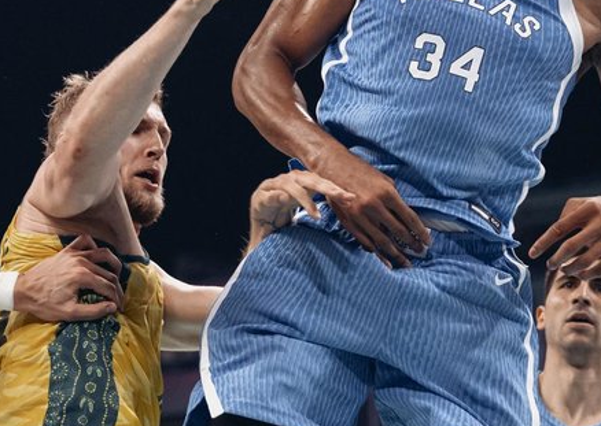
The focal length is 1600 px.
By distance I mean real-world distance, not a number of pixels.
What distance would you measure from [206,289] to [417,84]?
0.93 m

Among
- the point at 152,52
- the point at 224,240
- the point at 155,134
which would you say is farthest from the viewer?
the point at 224,240

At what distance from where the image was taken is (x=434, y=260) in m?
3.93

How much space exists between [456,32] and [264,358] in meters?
0.94

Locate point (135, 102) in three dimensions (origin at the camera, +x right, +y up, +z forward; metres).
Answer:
(-0.39, 0.26, 3.78)

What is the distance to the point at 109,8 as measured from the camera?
19.7m

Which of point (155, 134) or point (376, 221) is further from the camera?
point (155, 134)

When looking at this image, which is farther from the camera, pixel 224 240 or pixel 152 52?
pixel 224 240

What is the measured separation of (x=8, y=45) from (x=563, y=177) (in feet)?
32.1

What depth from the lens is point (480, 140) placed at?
13.0 feet

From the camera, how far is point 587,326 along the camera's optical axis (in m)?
5.68

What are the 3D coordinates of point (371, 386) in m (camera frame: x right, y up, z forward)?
(0.18, -0.43, 4.02)

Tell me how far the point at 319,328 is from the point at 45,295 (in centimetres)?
70

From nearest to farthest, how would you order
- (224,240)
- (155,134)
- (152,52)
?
(152,52) → (155,134) → (224,240)

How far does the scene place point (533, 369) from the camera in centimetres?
411

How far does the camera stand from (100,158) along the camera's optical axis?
12.8ft

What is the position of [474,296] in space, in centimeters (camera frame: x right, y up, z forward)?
(42, -20, 393)

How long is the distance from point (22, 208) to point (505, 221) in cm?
130

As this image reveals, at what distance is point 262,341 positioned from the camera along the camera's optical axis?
3.84m

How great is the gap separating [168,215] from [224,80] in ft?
15.2

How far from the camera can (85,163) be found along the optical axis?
392 cm

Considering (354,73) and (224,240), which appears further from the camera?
(224,240)

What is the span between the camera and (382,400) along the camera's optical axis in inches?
156
